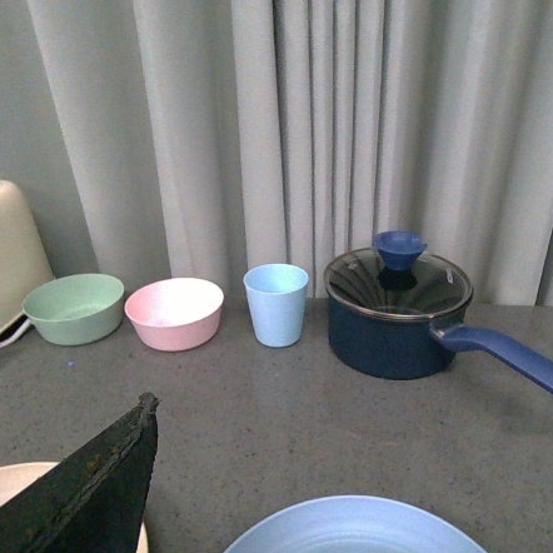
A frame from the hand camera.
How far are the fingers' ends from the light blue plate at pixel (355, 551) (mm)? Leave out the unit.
307
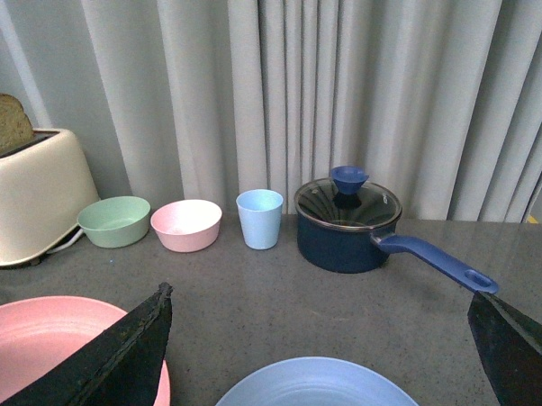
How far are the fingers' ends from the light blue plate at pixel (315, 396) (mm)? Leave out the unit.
305
